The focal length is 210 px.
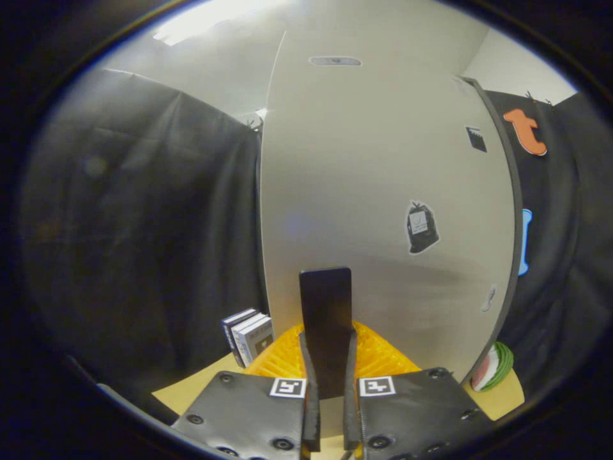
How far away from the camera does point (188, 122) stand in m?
0.638

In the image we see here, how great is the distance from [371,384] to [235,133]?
1.151m

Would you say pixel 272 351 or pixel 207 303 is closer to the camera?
pixel 272 351

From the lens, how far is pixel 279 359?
0.087m

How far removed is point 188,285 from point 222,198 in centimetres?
45.1

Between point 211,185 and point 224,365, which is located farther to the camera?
point 211,185

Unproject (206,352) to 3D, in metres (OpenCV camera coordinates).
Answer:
(-0.441, 0.571, 0.654)

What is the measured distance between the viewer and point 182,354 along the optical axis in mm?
556

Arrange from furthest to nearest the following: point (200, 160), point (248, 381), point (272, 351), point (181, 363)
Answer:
point (200, 160) > point (181, 363) > point (272, 351) > point (248, 381)

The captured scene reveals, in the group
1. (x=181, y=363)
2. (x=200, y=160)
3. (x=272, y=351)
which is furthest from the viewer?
(x=200, y=160)

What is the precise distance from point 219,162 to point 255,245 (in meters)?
0.495

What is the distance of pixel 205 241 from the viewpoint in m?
0.790

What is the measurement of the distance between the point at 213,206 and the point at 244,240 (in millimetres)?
254

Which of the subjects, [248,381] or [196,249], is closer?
[248,381]

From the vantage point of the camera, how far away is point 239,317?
596 millimetres

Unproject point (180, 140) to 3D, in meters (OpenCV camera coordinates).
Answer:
(-0.497, -0.392, 0.627)

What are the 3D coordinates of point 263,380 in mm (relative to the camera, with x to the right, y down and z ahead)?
(-20, 69, 62)

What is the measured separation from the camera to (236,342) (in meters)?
0.549

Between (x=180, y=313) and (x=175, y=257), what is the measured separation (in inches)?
9.27

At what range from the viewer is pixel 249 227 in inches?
40.29

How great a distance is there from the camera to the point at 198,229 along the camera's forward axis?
75.7cm

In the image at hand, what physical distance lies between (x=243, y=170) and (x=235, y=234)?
1.210 ft

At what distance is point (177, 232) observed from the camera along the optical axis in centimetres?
66.8
